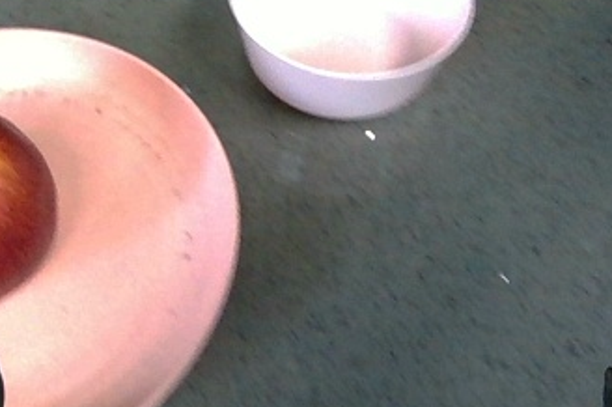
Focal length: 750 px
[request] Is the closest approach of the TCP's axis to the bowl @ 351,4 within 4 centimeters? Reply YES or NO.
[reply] NO.
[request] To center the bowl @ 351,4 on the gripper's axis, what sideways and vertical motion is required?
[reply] You'd move 6 centimeters to the right and 3 centimeters down.
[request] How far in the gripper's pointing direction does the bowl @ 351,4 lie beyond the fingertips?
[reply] The bowl @ 351,4: 33 centimeters.
